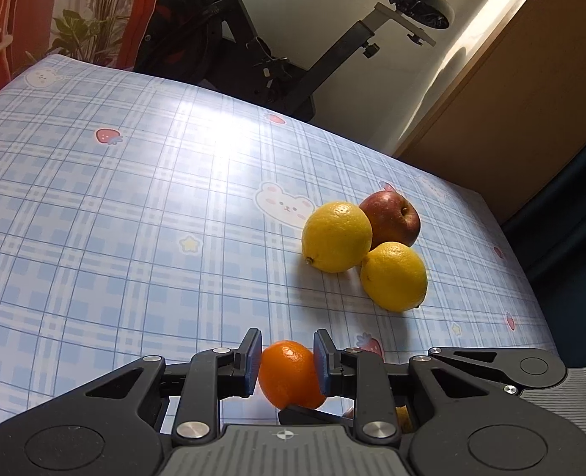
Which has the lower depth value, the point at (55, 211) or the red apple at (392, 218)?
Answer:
the point at (55, 211)
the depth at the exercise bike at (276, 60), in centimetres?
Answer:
71.7 centimetres
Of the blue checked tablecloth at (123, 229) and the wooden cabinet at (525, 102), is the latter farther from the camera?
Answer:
yes
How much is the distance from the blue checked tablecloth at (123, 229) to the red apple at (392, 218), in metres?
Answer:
0.224 metres
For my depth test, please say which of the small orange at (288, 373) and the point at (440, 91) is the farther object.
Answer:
the point at (440, 91)
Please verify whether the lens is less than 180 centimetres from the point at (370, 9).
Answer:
yes
